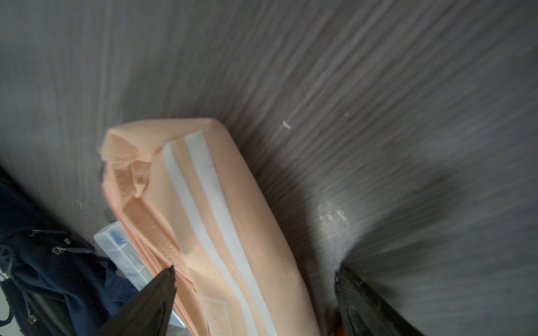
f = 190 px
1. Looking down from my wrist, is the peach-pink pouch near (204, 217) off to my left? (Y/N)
Y.
